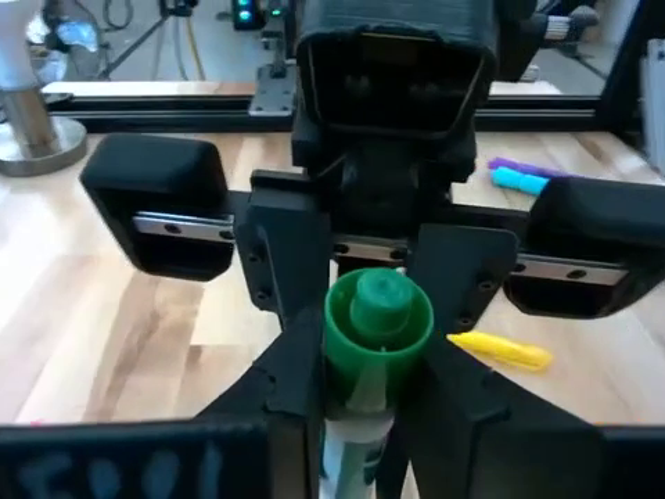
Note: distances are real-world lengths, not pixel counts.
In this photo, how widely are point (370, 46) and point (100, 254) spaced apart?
12.73 inches

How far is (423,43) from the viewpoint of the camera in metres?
0.109

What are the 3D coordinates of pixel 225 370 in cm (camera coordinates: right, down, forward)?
(-6.7, 7.6, 27.8)

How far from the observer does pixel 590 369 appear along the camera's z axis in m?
0.285

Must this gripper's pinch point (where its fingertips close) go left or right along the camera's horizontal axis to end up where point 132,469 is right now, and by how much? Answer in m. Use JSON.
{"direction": "left", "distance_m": 0.024}

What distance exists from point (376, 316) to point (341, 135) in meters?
0.080

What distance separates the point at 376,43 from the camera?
0.111 metres

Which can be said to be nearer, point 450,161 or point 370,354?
point 370,354

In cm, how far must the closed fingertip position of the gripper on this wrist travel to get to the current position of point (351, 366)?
3.0

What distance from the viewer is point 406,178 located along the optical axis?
5.62 inches

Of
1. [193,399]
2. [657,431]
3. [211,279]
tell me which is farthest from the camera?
[193,399]

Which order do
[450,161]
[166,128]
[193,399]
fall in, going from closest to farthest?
1. [450,161]
2. [193,399]
3. [166,128]

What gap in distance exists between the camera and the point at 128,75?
276.7 cm

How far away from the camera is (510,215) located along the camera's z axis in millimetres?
151

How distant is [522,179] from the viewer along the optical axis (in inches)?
17.44

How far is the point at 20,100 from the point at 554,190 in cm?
50.0

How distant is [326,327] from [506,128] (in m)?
0.550

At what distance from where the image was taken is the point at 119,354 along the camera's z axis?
0.285 meters

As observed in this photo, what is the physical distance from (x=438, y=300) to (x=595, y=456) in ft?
0.296

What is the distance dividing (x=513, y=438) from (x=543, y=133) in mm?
583

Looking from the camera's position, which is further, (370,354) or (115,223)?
(115,223)

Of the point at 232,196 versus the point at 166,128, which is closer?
the point at 232,196

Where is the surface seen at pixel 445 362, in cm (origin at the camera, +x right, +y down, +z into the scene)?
(2.0, 2.0, 7.9)

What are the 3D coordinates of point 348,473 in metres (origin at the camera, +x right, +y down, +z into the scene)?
(0.004, 0.052, 0.104)

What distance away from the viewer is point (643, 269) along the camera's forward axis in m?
0.143

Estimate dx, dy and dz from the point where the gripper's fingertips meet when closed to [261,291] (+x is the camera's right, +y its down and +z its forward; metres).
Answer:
(-0.032, -0.005, 0.045)

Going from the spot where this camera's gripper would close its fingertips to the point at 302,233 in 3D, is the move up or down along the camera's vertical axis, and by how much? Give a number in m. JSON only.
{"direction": "up", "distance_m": 0.025}
